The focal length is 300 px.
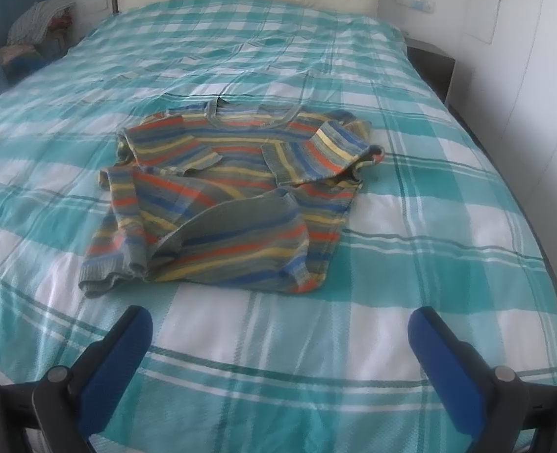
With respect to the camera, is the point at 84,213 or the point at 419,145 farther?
the point at 419,145

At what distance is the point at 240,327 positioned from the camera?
0.839 ft

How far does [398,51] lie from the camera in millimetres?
1086

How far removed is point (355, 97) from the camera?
1.967 ft

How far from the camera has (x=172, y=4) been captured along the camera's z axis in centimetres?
130.9

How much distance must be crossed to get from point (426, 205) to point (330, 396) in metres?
0.27

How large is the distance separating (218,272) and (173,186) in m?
0.16

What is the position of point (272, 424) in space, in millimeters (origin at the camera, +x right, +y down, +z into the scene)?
(-4, 156, 202)

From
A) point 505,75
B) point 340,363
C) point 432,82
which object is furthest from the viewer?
point 432,82

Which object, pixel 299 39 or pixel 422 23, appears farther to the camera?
pixel 422 23

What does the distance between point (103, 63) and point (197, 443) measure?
134.9cm

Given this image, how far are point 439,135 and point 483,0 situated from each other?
1.59 metres

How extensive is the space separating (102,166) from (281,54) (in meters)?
0.75

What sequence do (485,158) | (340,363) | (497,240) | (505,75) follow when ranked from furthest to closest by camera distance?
(505,75) > (485,158) > (497,240) > (340,363)

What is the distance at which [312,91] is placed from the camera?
0.61m

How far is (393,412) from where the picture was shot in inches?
8.03

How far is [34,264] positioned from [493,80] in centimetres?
191.7

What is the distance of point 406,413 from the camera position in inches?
7.96

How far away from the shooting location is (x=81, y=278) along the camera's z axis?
0.25 metres

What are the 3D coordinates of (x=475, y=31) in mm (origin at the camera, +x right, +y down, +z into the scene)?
(1213, -1185, 1262)

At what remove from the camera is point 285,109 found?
0.53 m

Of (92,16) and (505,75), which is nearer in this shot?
(505,75)

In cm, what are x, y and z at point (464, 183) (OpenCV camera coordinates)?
(28.5, -6.5, 39.9)
